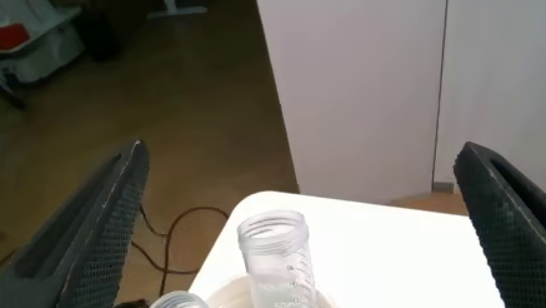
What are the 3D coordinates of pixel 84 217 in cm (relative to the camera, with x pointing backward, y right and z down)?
(-8.6, -4.1, 1.4)

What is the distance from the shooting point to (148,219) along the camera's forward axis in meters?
1.508

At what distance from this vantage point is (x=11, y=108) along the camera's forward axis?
2.507 meters

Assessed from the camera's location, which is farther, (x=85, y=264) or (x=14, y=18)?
(x=14, y=18)

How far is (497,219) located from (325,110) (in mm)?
946

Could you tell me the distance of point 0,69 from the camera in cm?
277.5

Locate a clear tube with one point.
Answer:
(279, 282)

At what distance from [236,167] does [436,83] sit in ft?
2.840

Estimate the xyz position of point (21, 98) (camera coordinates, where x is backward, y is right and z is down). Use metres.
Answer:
(-2.584, -1.632, -0.360)

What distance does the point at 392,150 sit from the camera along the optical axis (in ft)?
3.672

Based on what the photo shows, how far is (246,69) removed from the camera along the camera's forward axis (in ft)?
7.233

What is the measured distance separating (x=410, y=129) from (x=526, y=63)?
29.4 centimetres

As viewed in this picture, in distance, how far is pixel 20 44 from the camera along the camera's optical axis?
2.736 m

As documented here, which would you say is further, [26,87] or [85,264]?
[26,87]

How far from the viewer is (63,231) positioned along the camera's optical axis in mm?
82

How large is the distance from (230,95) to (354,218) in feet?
5.822

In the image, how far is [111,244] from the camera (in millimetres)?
91

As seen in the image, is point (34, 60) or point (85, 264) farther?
point (34, 60)
